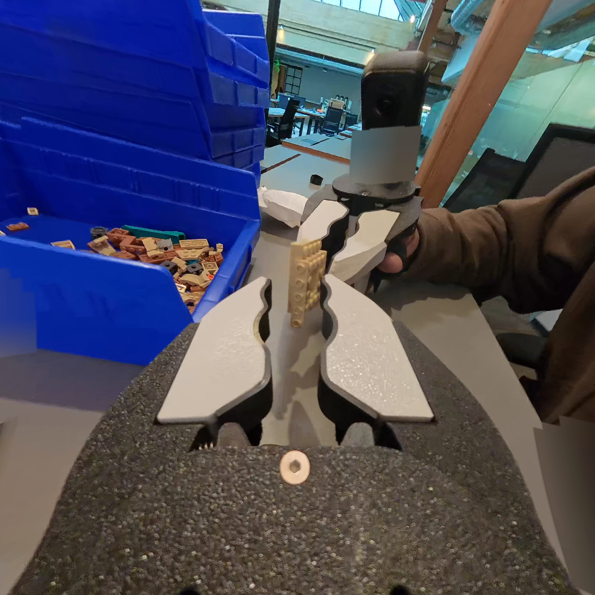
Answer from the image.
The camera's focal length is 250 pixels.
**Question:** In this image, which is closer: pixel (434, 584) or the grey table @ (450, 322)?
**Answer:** pixel (434, 584)

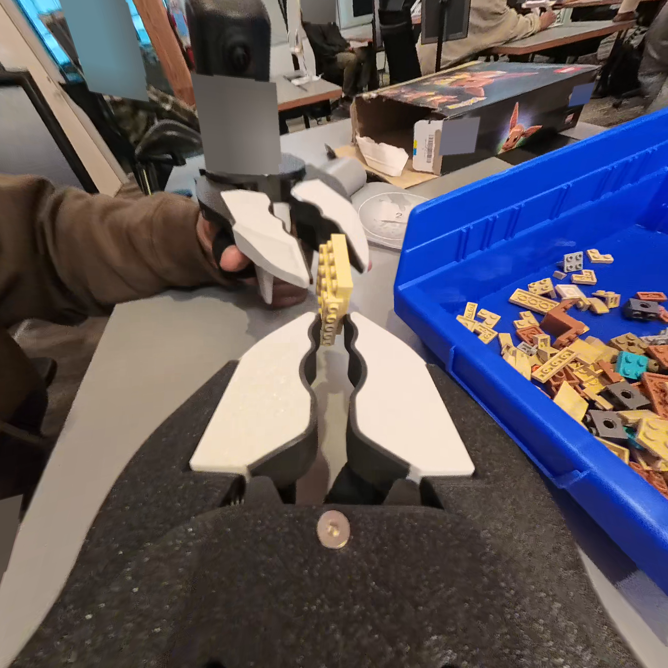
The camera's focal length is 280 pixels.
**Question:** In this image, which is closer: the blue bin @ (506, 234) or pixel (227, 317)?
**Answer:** the blue bin @ (506, 234)

